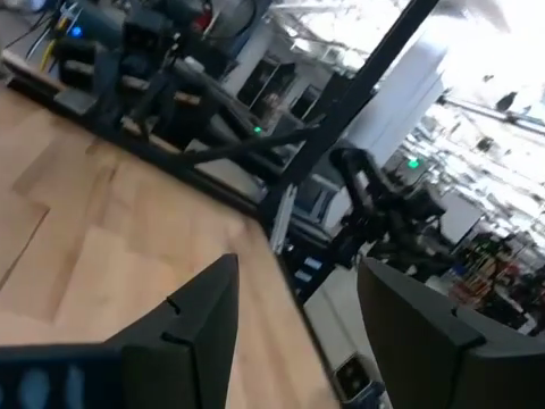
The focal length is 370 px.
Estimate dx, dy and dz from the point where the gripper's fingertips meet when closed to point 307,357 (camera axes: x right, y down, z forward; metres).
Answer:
(0.038, 0.189, 0.390)

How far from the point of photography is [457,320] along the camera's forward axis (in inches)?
2.68

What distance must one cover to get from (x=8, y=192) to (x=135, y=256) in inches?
5.98

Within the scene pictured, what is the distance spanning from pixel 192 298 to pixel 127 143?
2.250 feet

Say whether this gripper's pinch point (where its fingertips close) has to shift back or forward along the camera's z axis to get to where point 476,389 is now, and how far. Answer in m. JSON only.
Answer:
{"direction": "back", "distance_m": 0.053}

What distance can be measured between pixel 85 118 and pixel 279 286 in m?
0.457

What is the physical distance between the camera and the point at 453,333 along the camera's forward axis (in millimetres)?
64

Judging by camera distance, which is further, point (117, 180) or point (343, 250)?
point (343, 250)

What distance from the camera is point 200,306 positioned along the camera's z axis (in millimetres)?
72

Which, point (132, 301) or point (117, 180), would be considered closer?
point (132, 301)

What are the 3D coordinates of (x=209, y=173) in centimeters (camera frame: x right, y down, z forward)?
(-13.9, -6.8, 80.8)

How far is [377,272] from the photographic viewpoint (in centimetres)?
9.4

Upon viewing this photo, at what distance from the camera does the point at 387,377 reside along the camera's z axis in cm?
8.6

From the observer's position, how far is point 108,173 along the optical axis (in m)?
0.589

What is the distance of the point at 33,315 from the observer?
0.949ft

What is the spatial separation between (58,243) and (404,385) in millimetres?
390

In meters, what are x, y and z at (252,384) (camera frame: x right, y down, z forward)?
(-0.021, 0.190, 0.384)

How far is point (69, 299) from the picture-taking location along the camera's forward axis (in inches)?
12.88

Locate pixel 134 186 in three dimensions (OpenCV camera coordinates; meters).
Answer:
(-0.229, -0.029, 0.607)

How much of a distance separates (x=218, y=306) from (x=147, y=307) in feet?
1.127

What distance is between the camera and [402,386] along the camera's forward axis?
80 mm

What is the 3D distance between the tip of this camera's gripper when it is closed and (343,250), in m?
0.764

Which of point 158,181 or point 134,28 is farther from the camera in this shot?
point 158,181

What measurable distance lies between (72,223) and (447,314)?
0.442 metres

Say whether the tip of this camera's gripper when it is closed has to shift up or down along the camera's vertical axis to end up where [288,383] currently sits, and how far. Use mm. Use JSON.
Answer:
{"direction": "down", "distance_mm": 189}

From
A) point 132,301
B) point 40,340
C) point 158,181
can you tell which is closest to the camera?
point 40,340

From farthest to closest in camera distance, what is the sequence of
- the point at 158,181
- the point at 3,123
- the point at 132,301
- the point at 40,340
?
the point at 158,181, the point at 3,123, the point at 132,301, the point at 40,340
